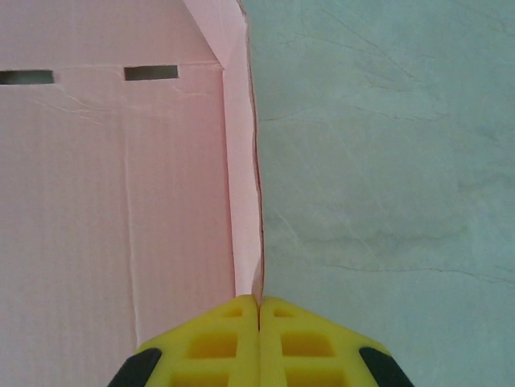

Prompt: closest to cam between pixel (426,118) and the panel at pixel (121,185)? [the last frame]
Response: the panel at pixel (121,185)

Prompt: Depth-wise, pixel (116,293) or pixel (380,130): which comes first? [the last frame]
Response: pixel (116,293)

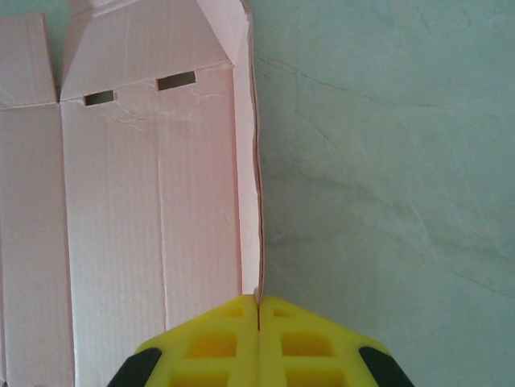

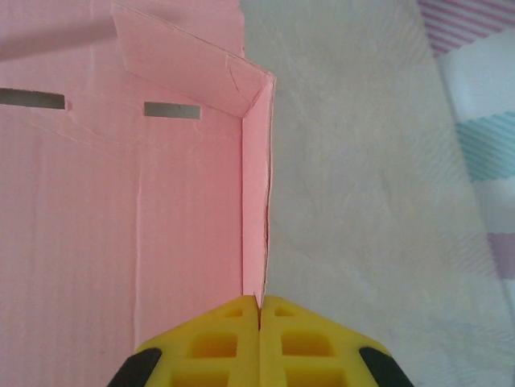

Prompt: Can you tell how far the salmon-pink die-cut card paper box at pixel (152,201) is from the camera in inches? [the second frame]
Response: 6 inches

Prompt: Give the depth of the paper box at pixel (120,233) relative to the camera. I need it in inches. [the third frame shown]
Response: 5 inches

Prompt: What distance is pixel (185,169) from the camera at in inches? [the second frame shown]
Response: 5 inches

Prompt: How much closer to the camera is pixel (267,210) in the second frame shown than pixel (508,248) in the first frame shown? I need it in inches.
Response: 1 inch

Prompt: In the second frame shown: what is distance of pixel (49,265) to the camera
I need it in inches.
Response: 6 inches

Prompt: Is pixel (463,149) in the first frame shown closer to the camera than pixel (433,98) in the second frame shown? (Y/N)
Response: N

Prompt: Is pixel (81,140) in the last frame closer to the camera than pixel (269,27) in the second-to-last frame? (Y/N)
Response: Y

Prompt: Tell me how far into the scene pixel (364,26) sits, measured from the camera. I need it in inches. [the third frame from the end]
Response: 6 inches

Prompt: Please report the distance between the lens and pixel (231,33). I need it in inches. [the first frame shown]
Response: 5 inches

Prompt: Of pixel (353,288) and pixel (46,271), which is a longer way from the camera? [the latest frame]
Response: pixel (353,288)

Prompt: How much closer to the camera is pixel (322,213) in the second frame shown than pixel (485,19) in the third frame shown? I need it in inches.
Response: 7 inches

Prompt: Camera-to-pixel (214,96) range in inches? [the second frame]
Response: 5 inches

